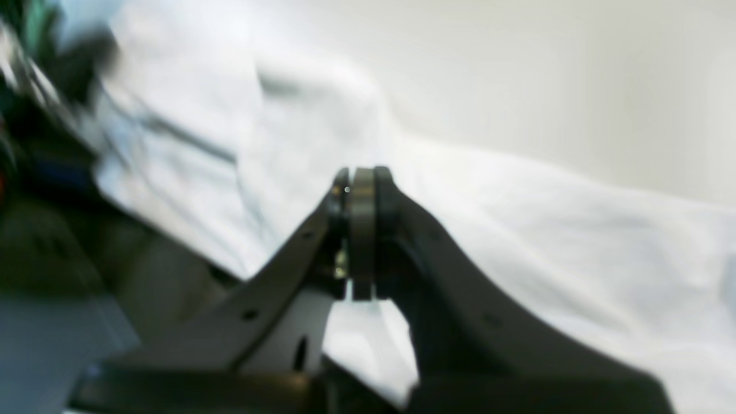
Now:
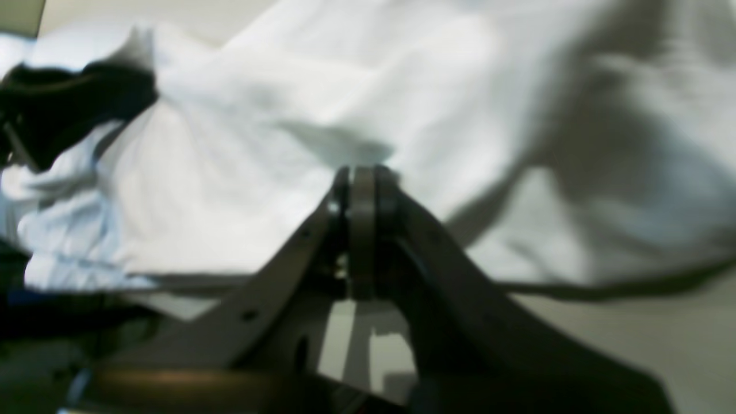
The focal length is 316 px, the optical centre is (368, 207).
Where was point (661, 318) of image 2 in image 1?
out of view
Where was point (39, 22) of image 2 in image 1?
out of view
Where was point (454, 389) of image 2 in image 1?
on the gripper
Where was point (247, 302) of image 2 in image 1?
on the gripper
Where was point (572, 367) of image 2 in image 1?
on the gripper
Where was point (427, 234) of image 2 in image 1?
on the gripper
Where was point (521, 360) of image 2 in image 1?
on the gripper
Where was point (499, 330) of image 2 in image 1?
on the gripper
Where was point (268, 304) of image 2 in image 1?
on the gripper
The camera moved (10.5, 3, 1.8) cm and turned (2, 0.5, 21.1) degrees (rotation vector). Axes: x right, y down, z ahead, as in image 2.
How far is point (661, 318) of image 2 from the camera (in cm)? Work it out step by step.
Same point in image 1: out of view, so can't triangulate
Estimated depth ≈ 10.0 cm
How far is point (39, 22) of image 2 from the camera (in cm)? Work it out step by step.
Same point in image 1: out of view, so can't triangulate
Estimated depth ≈ 43.9 cm
